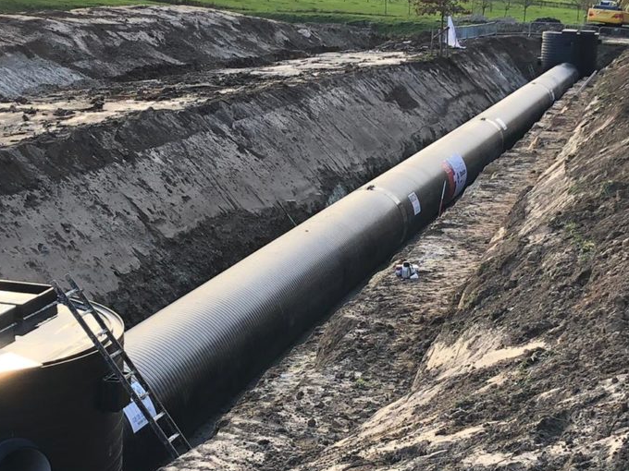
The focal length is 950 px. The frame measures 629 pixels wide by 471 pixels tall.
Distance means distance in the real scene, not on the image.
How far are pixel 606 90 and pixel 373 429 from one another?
77.3ft

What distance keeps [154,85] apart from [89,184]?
12460 millimetres

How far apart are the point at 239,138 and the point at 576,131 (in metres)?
8.87

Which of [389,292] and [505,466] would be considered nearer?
[505,466]

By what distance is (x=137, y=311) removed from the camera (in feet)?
49.3

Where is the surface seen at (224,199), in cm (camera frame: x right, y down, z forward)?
(-184, -75, 1936)

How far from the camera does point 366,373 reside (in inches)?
470

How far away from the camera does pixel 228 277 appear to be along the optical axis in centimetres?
1248

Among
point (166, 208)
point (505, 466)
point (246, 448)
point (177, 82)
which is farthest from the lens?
point (177, 82)

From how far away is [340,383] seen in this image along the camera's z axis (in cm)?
1177

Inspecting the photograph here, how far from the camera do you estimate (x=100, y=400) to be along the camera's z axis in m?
7.35

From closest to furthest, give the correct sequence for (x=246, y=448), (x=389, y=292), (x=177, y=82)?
(x=246, y=448)
(x=389, y=292)
(x=177, y=82)

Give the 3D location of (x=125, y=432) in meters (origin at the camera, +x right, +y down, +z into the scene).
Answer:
(-1.87, 1.95, 9.31)

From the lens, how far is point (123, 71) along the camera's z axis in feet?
110

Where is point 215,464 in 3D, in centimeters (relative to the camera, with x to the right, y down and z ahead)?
(-98, 228, 944)

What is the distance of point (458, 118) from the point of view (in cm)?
3419

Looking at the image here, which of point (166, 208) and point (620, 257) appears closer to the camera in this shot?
point (620, 257)

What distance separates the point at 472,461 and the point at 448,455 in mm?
309

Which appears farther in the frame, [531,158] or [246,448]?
[531,158]

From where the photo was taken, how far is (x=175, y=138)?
20.0m

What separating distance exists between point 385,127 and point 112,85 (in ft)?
28.1

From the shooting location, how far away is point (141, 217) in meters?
17.0

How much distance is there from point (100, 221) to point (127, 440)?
7413 millimetres
